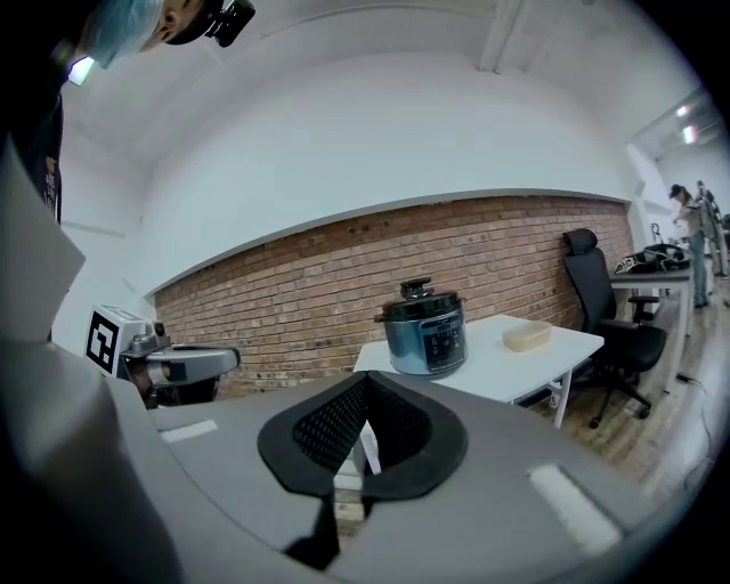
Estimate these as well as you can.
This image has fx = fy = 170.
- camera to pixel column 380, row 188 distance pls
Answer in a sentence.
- I'd say 30.4 inches.
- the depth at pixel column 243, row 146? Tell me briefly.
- Somewhere near 34.6 inches.
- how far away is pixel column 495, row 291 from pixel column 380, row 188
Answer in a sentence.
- It comes to 32.7 inches.
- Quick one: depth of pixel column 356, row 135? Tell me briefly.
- 31.1 inches or so.
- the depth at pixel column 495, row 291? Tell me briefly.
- Close to 32.9 inches.
